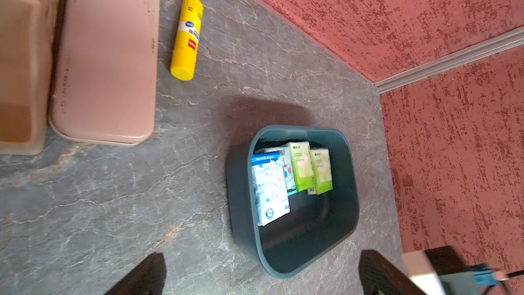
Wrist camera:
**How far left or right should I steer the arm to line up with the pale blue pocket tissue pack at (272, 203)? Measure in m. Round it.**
Right 0.01m.

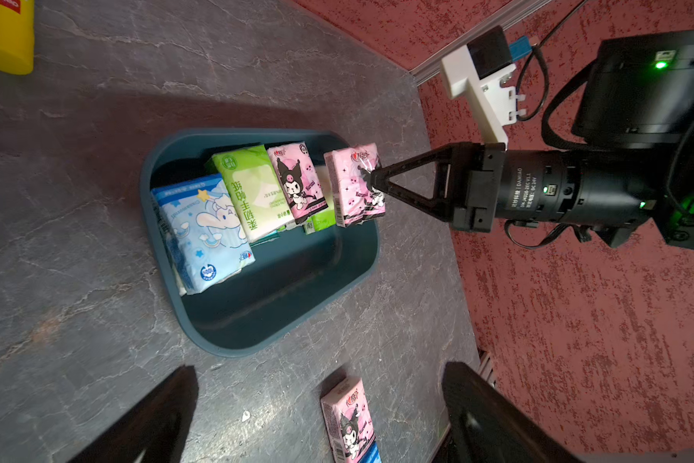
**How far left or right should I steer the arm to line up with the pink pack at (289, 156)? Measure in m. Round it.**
Left 0.03m.

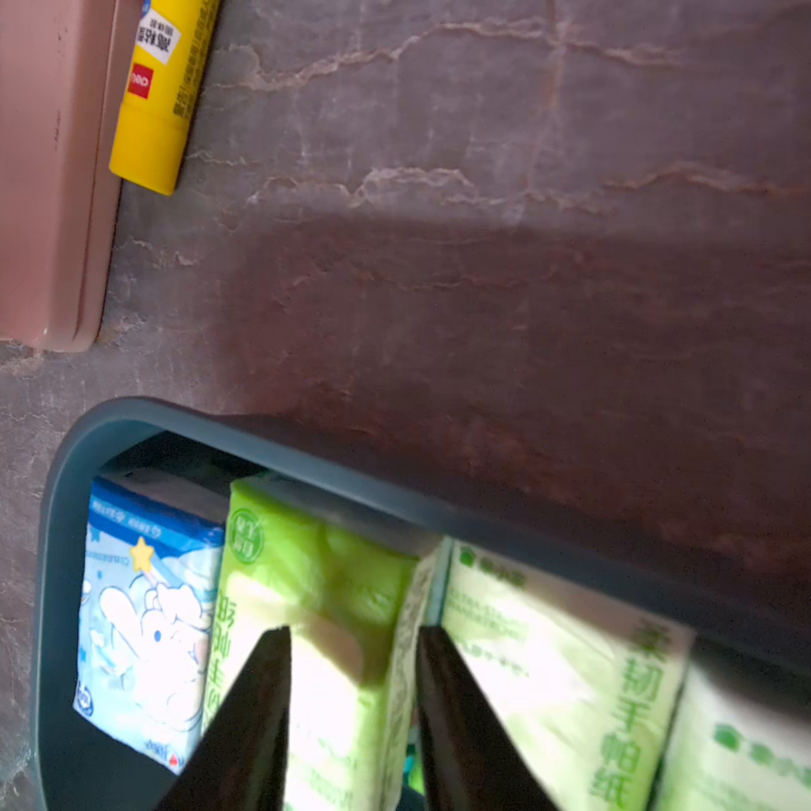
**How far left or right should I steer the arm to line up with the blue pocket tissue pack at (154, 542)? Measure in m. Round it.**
Left 0.06m.

